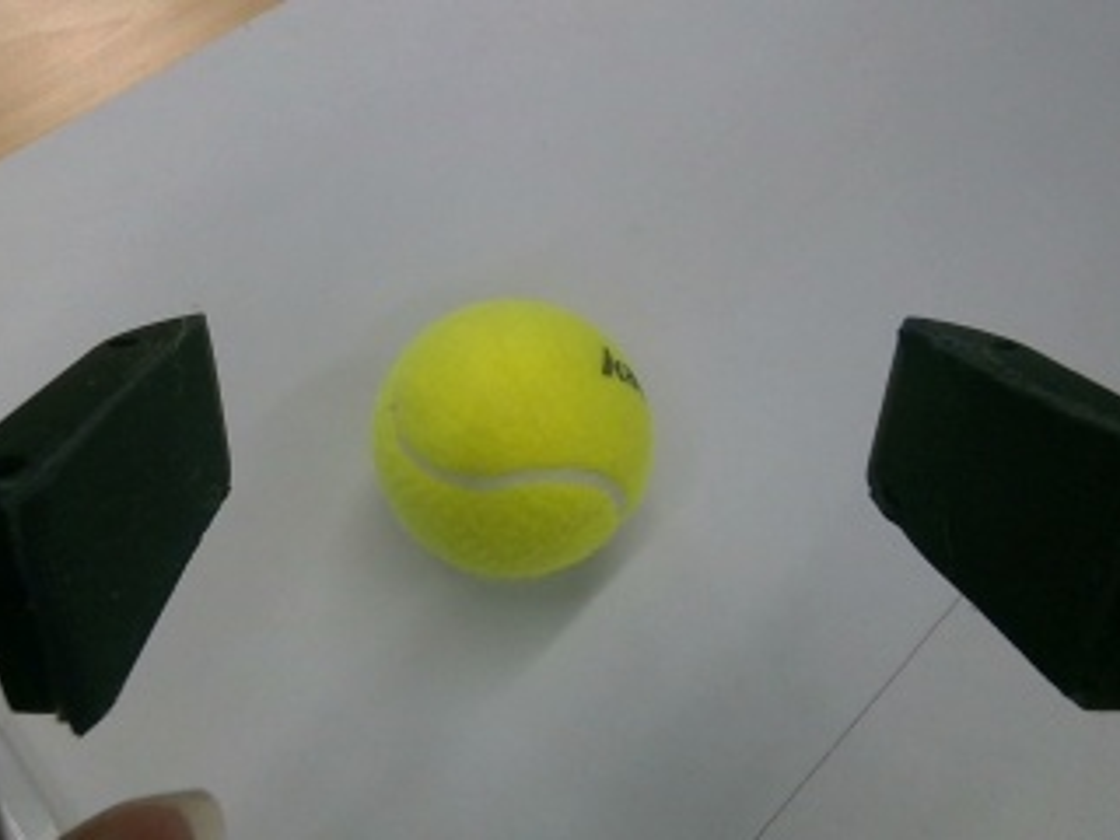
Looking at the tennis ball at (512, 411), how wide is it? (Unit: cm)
6.0

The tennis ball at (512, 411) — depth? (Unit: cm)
15.3

